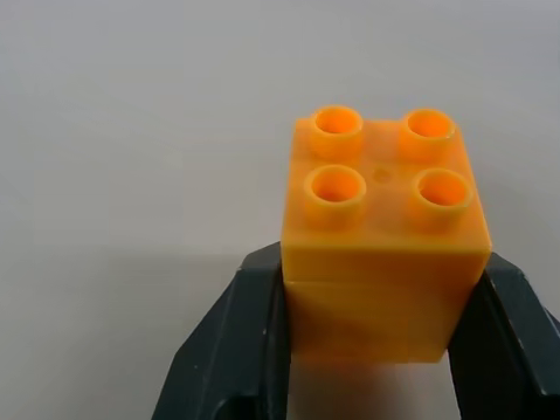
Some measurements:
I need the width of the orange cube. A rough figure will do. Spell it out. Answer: three centimetres
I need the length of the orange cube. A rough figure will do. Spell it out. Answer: five centimetres
